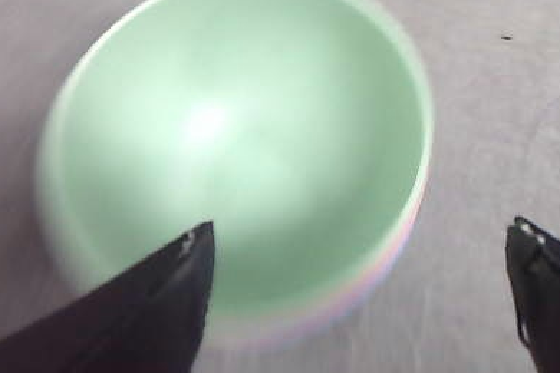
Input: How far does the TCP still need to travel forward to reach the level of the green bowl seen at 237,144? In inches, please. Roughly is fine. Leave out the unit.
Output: 7
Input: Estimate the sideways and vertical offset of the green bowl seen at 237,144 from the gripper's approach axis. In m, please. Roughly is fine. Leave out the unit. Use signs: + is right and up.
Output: -0.06, -0.05
